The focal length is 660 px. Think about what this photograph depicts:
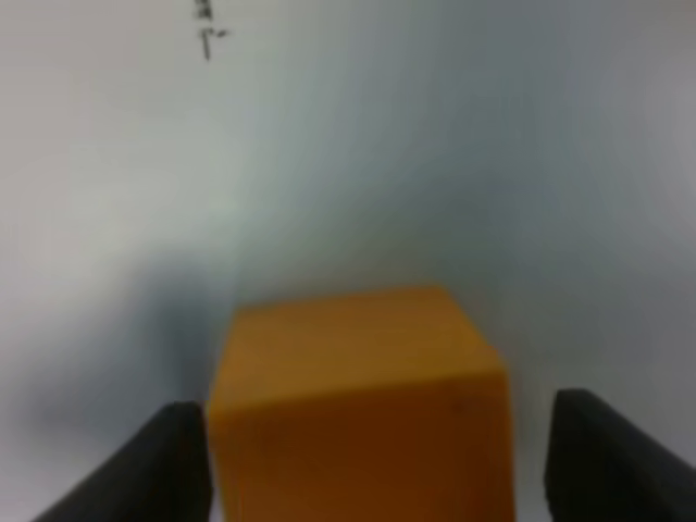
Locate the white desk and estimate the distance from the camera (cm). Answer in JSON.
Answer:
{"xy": [457, 153], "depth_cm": 12.5}

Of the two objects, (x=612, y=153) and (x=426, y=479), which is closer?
(x=426, y=479)

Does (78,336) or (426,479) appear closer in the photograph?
(426,479)

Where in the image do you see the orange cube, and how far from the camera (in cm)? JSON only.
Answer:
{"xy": [359, 401], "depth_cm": 9.1}

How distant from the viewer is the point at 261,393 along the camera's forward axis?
0.302 feet

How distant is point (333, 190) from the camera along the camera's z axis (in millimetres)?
124

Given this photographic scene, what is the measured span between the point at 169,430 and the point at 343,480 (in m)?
0.03

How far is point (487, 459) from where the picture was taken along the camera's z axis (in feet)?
0.31

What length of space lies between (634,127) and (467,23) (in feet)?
0.12

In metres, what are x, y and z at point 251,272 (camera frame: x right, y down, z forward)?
(-0.019, 0.002, 0.125)

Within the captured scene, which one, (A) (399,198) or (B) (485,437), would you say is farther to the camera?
(A) (399,198)

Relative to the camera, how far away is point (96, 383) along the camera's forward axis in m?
0.13

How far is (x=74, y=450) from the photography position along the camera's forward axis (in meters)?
0.13

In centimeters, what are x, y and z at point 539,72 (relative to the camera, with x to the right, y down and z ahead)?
(3.5, -3.5, 12.3)

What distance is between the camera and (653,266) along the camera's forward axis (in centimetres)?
13.2

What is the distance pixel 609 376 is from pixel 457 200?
0.05 m

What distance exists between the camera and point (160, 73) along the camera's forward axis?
117 millimetres

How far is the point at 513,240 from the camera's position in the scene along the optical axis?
12.9cm
